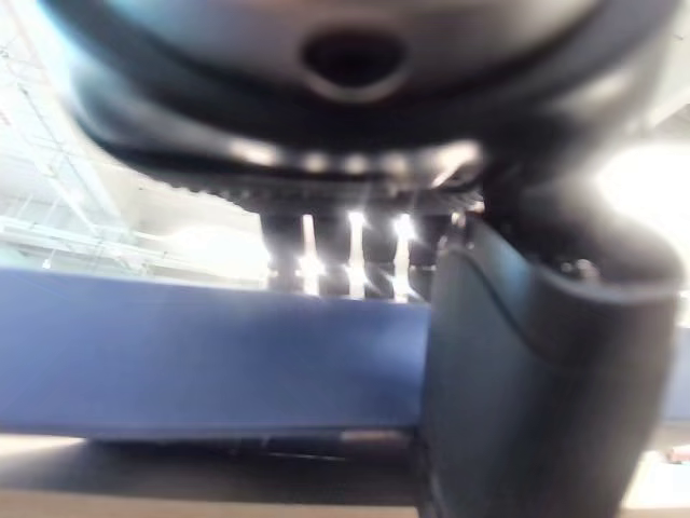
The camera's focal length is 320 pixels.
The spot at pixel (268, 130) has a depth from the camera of 5cm.
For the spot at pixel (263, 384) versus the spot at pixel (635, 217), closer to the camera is the spot at pixel (635, 217).
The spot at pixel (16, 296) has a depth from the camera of 6cm.
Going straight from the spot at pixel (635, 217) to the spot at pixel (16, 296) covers 11cm.
